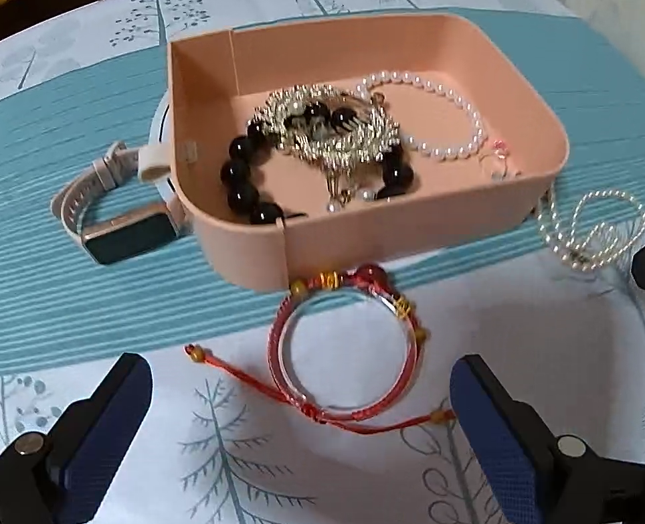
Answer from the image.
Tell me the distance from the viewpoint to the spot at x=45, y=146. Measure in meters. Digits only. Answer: 0.211
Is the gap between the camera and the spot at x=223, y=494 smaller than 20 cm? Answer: yes
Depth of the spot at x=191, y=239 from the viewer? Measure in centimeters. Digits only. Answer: 18.2
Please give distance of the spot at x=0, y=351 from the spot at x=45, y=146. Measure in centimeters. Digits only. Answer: 13.4
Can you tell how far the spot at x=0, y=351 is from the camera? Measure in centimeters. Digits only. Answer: 15.1
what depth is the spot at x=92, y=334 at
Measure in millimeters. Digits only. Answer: 159
